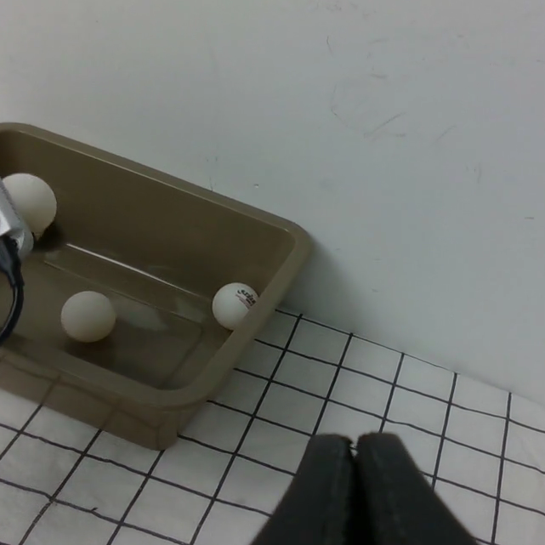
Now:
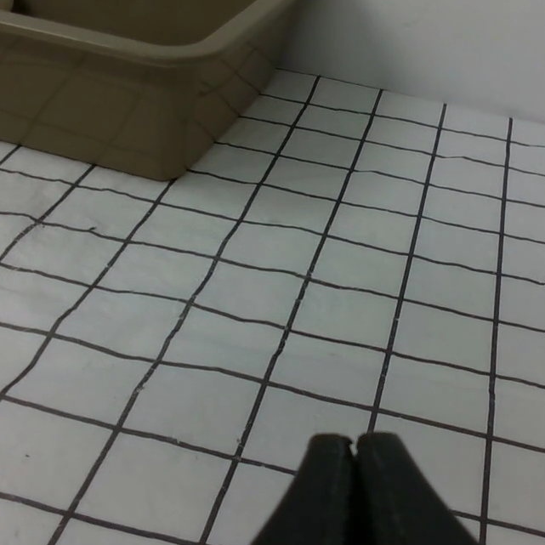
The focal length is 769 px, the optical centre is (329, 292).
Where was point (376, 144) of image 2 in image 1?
[337, 405]
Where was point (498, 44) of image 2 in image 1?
[449, 321]
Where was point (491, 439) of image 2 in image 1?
out of view
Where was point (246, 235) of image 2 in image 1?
[216, 518]
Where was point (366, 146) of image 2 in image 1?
[329, 406]
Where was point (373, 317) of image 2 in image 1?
out of view
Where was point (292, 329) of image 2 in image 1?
out of view
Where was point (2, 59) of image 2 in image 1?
[35, 366]
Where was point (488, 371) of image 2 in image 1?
out of view
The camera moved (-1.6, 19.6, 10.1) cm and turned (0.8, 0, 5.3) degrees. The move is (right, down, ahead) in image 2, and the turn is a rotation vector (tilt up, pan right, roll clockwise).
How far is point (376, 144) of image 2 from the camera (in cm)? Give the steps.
Same point in image 1: (337, 405)
Lens distortion: small
Corrected for the turn = (337, 405) rotated by (-0.8, 0, -5.3) degrees = (348, 415)
Shift in y = 415 - 144 = 271 px
Pixels from centre = 415 - 292 = 123 px
Depth = (focal length · move down - pixels from centre · move ahead) / shift = (769 · 19.6 - 123 · 10.1) / 271 = (15072.4 - 1242.3) / 271 = 13830.1 / 271 = 51.0 cm
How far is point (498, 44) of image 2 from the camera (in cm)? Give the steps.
Same point in image 1: (449, 321)
Lens distortion: small
Corrected for the turn = (449, 321) rotated by (-0.8, 0, -5.3) degrees = (452, 321)
Shift in y = 321 - 44 = 277 px
Pixels from centre = 321 - 292 = 29 px
Depth = (focal length · move down - pixels from centre · move ahead) / shift = (769 · 19.6 - 29 · 10.1) / 277 = (15072.4 - 292.9) / 277 = 14779.5 / 277 = 53.4 cm
